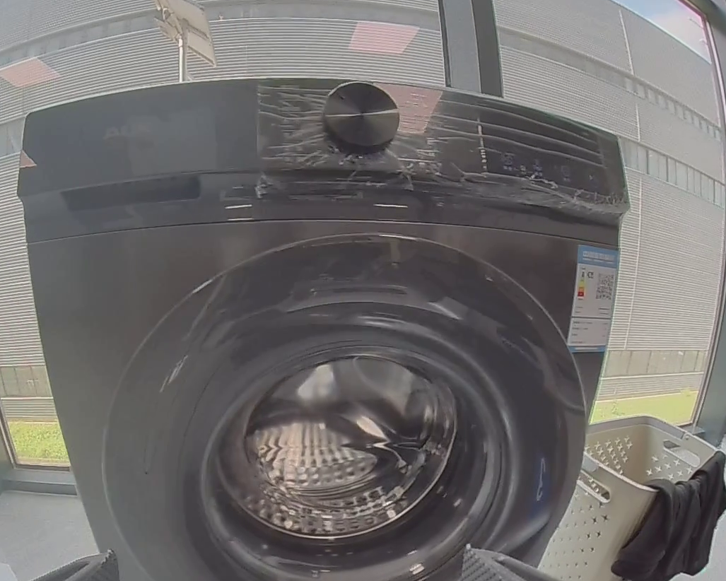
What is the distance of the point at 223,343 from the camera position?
0.855ft

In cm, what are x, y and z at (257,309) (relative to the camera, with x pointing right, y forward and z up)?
(-7.6, 26.3, -1.2)

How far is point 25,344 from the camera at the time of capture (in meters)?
0.766

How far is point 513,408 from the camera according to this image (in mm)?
324

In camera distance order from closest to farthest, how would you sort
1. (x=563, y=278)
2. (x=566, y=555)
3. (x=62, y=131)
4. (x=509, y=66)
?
1. (x=62, y=131)
2. (x=563, y=278)
3. (x=566, y=555)
4. (x=509, y=66)

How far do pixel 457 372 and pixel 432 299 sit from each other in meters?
0.073

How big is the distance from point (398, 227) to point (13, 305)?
3.581 feet

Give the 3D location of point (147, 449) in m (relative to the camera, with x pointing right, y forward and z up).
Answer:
(-0.177, 0.250, -0.128)

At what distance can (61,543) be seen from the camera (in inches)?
22.35

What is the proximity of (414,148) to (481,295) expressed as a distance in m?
0.128

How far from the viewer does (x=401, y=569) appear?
1.171 feet

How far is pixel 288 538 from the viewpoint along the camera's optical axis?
0.382m

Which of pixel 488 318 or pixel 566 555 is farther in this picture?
pixel 566 555

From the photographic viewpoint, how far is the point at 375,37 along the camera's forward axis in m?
0.924

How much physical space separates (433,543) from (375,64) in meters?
1.044

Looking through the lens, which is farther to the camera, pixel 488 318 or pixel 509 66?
pixel 509 66

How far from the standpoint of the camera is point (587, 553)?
1.857ft

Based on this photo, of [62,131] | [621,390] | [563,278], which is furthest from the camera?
[621,390]

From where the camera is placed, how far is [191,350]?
252mm

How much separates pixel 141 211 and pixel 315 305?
15.7 centimetres

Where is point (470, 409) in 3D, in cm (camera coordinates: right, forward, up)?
(10.8, 35.0, -11.2)

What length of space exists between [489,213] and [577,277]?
0.120 m
